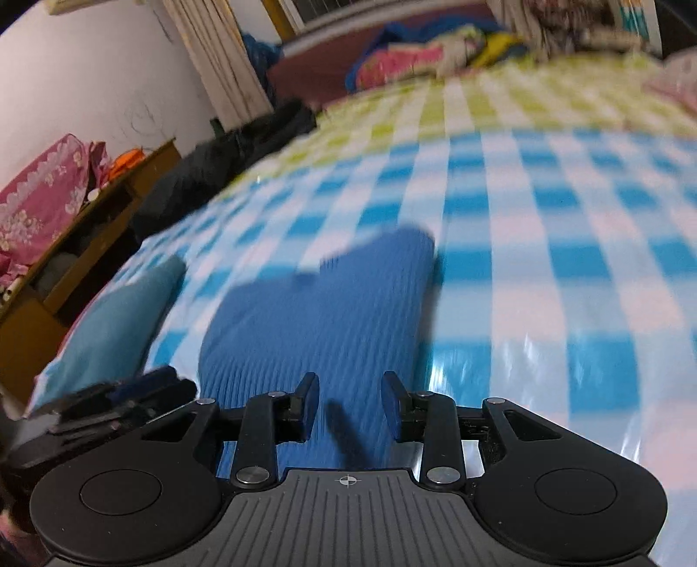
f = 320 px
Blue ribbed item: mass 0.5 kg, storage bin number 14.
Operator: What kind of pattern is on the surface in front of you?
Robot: A checkered pattern
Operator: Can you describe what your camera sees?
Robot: My black gripper is in front of a blue ribbed cloth item on a large checkered surface, with piles of fabric and a wooden piece of furniture in the background.
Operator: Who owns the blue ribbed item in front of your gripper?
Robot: I can't tell from the photo who owns it.
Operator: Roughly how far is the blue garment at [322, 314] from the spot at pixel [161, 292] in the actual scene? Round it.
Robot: Close to 34 centimetres.
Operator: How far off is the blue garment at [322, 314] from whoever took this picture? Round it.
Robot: About 23 centimetres from the camera.
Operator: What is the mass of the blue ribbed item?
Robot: The blue ribbed item has a mass of 0.5 kg.
